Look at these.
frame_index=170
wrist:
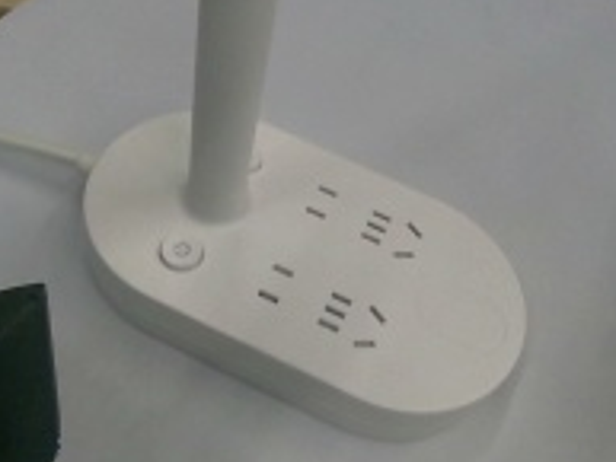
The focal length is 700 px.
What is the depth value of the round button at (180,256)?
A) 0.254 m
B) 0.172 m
A
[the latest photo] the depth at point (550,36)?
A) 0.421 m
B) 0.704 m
A
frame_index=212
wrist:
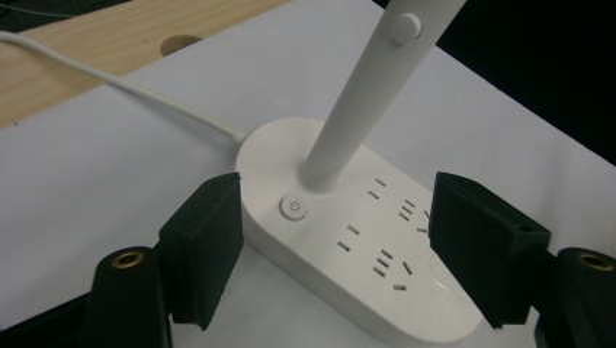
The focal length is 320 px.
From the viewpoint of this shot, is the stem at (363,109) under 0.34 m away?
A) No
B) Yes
B
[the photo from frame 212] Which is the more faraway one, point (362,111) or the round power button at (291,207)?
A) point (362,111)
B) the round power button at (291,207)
B
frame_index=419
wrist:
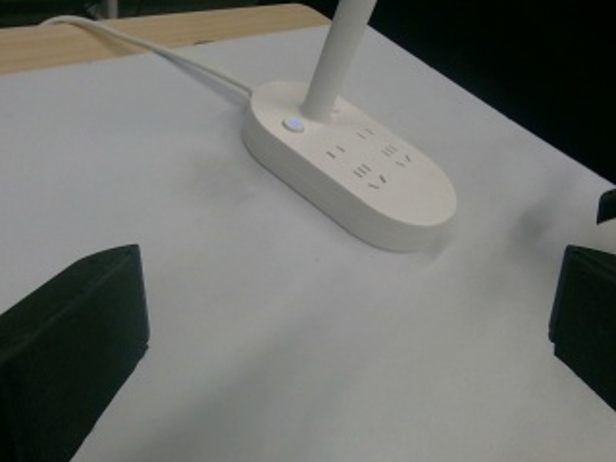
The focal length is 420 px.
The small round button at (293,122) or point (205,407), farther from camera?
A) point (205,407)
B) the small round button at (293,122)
B
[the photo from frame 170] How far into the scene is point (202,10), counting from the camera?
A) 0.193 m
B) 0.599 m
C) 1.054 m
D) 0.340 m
A
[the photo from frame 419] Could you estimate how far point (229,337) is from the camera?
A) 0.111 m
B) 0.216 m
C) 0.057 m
B
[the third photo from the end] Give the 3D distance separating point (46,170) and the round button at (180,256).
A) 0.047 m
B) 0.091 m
B
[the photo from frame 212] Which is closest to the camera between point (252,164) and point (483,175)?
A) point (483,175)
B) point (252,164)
B
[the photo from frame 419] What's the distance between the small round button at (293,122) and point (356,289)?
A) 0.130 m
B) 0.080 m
A
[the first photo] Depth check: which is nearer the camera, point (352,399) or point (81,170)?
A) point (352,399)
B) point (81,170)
A
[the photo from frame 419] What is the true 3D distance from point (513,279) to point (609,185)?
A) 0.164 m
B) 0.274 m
B
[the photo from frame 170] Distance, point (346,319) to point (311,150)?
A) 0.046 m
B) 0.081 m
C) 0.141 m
B
